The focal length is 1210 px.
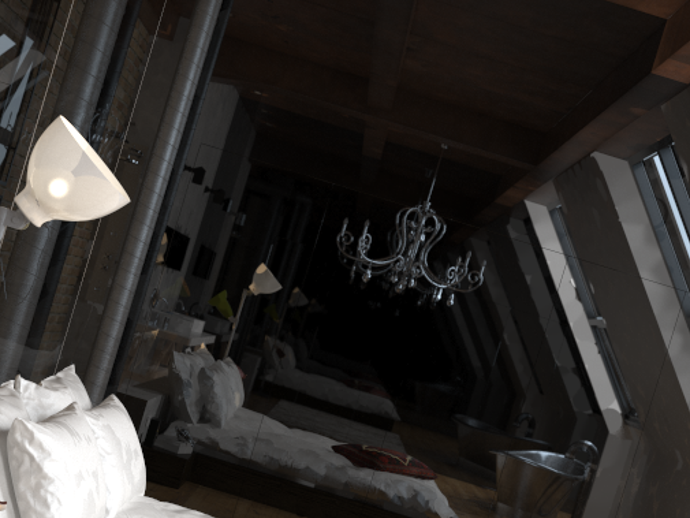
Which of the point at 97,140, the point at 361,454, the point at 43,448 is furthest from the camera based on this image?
the point at 361,454

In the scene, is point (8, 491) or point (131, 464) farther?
point (131, 464)

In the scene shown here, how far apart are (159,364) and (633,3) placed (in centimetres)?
317

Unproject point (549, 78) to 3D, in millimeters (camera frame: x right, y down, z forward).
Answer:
(1100, -963, 6598)

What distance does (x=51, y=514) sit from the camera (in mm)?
3439

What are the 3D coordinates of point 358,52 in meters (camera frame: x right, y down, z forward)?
(0.07, -1.10, 6.60)

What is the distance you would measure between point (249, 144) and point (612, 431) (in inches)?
98.3

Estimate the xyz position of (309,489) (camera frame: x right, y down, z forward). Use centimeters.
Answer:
(-19, 125, 648)

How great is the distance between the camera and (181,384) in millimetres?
6510

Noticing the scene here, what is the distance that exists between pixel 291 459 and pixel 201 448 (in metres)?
0.49

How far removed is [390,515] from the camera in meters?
6.47

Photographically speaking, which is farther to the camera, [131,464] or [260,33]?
[260,33]

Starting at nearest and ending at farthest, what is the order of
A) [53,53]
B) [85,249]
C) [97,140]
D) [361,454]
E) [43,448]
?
[43,448] → [53,53] → [97,140] → [85,249] → [361,454]

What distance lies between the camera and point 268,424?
650 cm

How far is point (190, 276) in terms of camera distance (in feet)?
21.5

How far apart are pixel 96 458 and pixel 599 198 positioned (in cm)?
357

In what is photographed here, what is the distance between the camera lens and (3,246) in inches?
168

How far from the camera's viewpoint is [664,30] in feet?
21.6

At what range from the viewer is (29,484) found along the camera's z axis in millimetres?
3437

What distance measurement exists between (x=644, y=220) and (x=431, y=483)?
182 cm

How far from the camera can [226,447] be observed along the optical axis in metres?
6.49

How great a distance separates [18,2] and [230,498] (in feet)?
11.3
